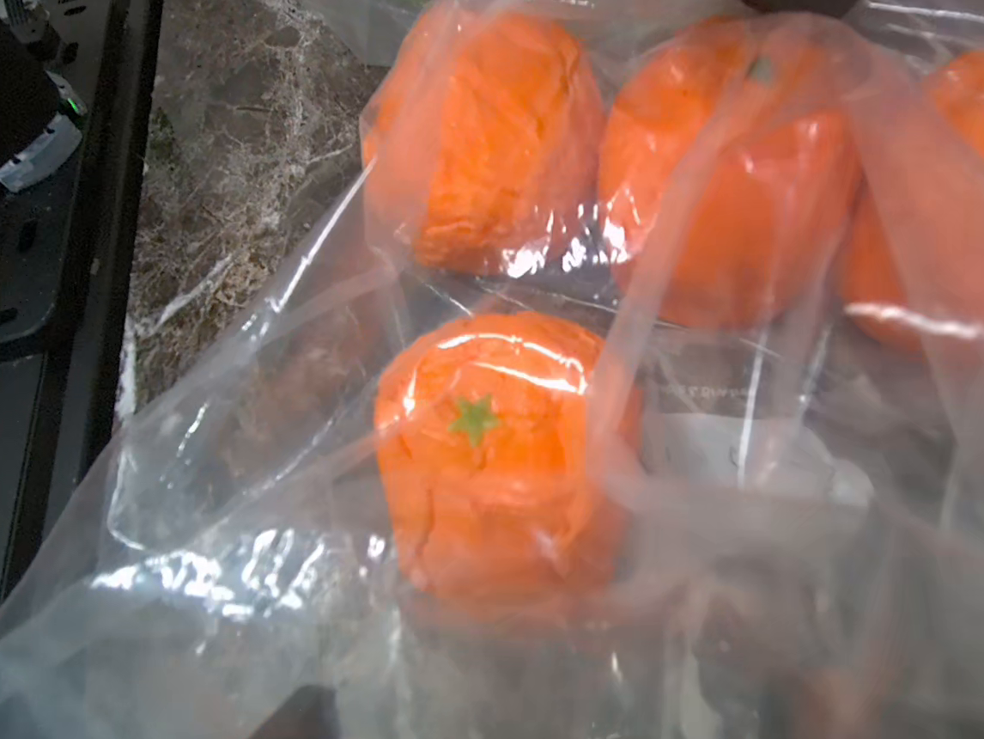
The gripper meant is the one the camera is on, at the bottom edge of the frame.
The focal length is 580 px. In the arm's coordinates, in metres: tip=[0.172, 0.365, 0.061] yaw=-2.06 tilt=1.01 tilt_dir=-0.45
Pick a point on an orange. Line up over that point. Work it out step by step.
Orange: at (737, 78)
Going straight down, the gripper lands at: (565, 725)
Offset right in the picture ~ 0.045 m
Offset up in the picture ~ 0.122 m
Picture right, in the arm's axes = (cos(yaw), sin(yaw)) = (cos(-2.06), sin(-2.06)) = (-0.470, -0.883)
Picture up, in the arm's axes = (-sin(yaw), cos(yaw)) = (0.883, -0.470)
Move = offset right * picture right + offset up * picture up = 0.045 * (-0.470, -0.883) + 0.122 * (0.883, -0.470) = (0.087, -0.097) m
Target = tip + move = (0.172, 0.365) + (0.087, -0.097) = (0.259, 0.268) m
Length of the move = sqrt(0.087**2 + (-0.097)**2) = 0.130 m
Lined up to begin with (within 0.02 m)? 0.130 >= 0.02, so no
